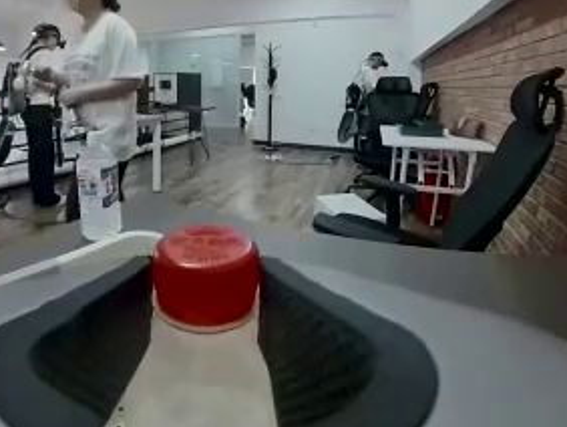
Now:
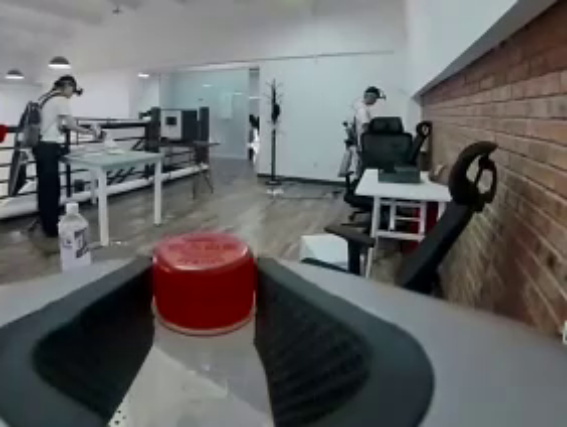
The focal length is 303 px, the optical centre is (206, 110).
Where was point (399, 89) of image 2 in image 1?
[400, 54]
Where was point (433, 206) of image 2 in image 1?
[462, 157]
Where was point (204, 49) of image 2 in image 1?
[196, 13]
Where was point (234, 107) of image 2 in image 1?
[225, 76]
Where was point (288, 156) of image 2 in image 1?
[285, 121]
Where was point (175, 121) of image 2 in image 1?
[170, 85]
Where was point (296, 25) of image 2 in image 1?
out of view
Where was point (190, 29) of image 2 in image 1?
out of view
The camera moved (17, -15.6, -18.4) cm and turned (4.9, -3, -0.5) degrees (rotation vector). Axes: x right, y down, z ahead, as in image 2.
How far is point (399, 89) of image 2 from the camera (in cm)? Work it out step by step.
Match in image 1: (400, 54)
Lens distortion: too large to triangulate
Depth ≈ 407.1 cm
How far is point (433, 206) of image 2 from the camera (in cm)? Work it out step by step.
Match in image 1: (462, 157)
Lens distortion: too large to triangulate
Depth ≈ 148.9 cm
